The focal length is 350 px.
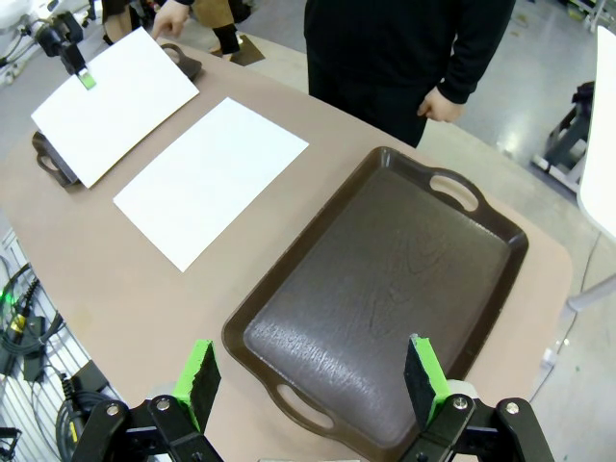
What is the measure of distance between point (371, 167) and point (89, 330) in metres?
0.459

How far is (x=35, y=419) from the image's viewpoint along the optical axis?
1.455ft

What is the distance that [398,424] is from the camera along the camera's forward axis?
1.178 feet

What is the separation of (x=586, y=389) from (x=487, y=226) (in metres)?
1.164

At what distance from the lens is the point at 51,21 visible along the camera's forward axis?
0.423 meters

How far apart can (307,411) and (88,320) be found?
324mm

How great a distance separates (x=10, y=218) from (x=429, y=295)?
771mm

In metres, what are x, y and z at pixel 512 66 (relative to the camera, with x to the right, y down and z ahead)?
(1.286, -1.064, 1.661)

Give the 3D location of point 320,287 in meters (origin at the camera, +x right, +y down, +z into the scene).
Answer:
(0.024, 0.055, 0.429)

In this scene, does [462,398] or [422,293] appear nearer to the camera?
[462,398]

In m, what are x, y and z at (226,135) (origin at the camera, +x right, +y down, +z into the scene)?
(-0.119, -0.173, 0.542)

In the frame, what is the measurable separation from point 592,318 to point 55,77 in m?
3.617

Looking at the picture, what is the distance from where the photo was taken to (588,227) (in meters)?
1.212

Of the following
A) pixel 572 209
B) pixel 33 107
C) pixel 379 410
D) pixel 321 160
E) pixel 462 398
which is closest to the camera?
pixel 462 398

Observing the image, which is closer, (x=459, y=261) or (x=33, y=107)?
(x=459, y=261)

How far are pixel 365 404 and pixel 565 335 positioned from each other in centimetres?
118.4

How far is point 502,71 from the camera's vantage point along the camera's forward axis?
1.656 metres

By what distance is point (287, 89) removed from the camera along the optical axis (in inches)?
22.64

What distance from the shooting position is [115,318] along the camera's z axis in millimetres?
426

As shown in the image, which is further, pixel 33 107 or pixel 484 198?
pixel 33 107

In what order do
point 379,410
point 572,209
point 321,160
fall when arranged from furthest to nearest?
point 572,209, point 321,160, point 379,410

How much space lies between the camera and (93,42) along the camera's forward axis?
2121 millimetres

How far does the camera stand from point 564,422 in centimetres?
91.7
